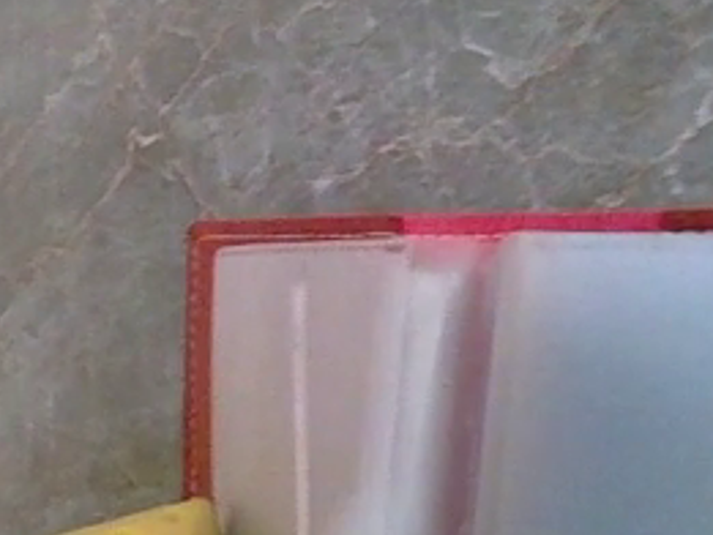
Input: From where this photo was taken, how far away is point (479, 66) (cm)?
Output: Roughly 15.7 cm.
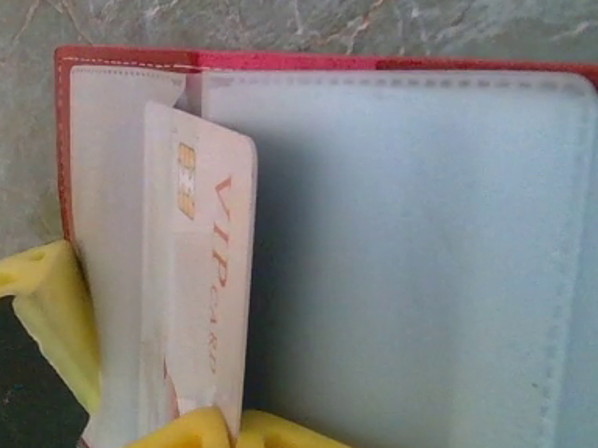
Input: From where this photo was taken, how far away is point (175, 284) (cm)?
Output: Roughly 10.8 cm.
